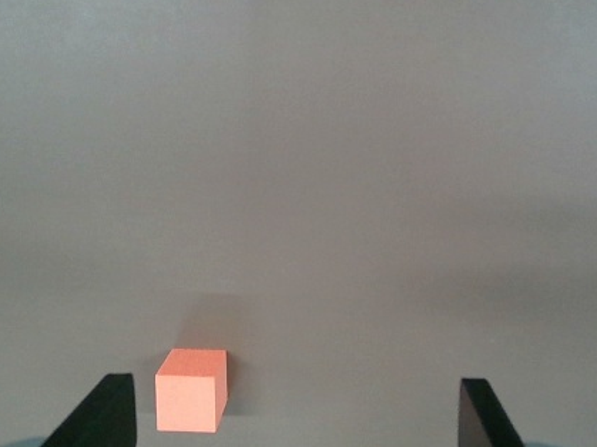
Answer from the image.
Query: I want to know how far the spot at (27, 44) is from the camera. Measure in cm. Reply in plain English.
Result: The camera sees the spot at (27, 44) at a depth of 55.2 centimetres.
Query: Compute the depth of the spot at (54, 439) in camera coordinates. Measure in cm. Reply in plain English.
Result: In camera coordinates, the spot at (54, 439) has a depth of 12.5 centimetres.
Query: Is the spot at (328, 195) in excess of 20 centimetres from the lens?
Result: yep
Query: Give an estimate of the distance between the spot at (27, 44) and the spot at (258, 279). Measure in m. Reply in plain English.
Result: A straight line from the spot at (27, 44) to the spot at (258, 279) would be 0.331 metres long.
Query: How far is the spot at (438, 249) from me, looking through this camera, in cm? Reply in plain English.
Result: From where the picture was taken, the spot at (438, 249) is about 57.9 centimetres away.
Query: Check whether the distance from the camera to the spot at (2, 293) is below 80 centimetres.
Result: yep
